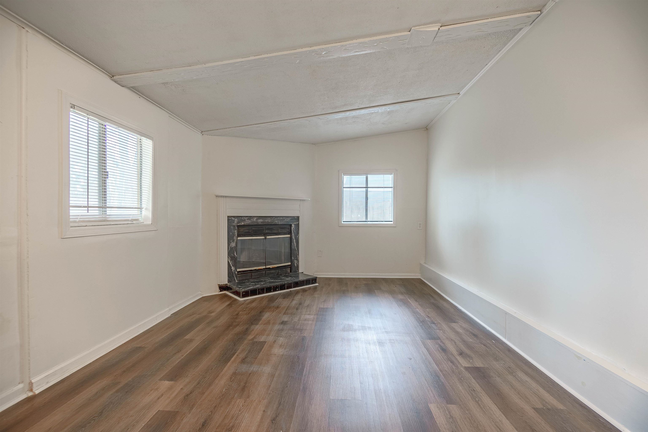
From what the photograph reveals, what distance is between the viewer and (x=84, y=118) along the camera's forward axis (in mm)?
2402

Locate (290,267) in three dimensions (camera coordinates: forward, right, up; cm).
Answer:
(545, -60, -95)

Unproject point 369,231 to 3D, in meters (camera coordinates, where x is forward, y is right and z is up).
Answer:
(5.70, 0.88, -0.30)

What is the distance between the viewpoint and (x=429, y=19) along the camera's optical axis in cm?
227

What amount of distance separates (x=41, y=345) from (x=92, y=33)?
7.09 feet

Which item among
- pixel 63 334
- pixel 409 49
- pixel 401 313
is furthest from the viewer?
pixel 401 313

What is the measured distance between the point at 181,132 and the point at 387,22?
2.85 meters

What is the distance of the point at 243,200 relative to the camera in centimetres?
483

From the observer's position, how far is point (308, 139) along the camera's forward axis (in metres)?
5.35

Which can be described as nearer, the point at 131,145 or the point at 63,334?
the point at 63,334

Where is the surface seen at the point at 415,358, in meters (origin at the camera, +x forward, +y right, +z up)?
(2.48, 0.76, -1.18)

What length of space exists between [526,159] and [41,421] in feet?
12.6

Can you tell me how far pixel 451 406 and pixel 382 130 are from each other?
175 inches

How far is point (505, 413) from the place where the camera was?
1777mm

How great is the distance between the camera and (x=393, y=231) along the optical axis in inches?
224

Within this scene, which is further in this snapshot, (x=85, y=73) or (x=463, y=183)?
(x=463, y=183)

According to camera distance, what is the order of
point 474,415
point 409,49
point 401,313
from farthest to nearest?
point 401,313, point 409,49, point 474,415

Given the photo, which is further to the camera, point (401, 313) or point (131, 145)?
point (401, 313)

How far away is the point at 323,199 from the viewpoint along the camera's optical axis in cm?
578

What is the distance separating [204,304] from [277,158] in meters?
2.65

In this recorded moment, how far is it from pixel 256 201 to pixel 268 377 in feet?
10.6

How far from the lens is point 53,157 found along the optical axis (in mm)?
2121

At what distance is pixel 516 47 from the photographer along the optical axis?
268 centimetres
